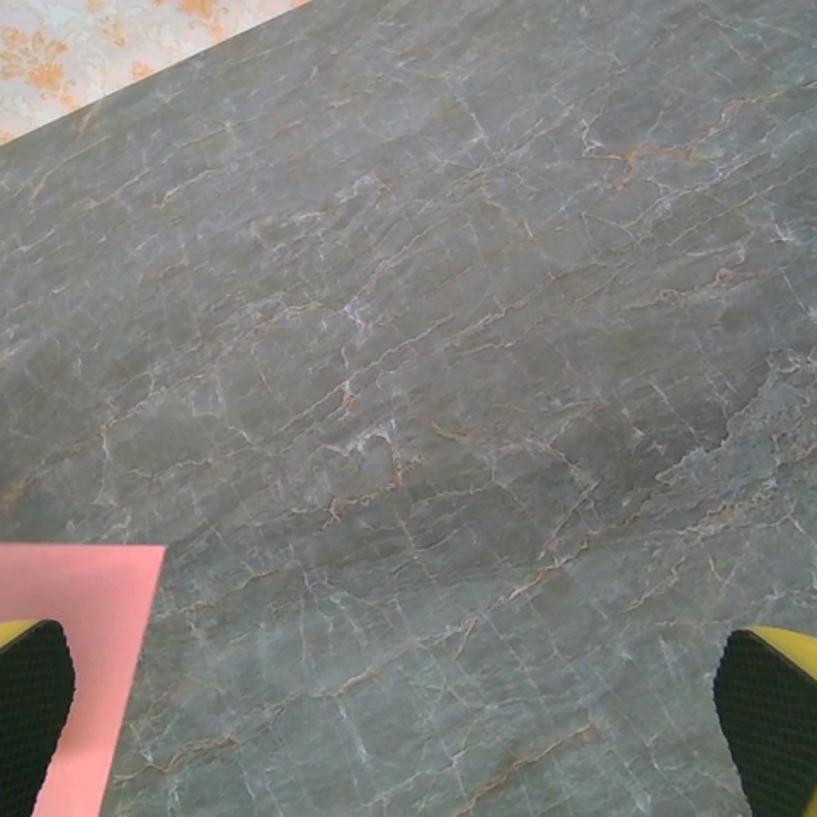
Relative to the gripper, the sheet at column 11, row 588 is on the left.
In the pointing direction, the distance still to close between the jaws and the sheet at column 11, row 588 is 181 mm.
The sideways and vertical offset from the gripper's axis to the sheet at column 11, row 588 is 186 mm to the left and 149 mm down.
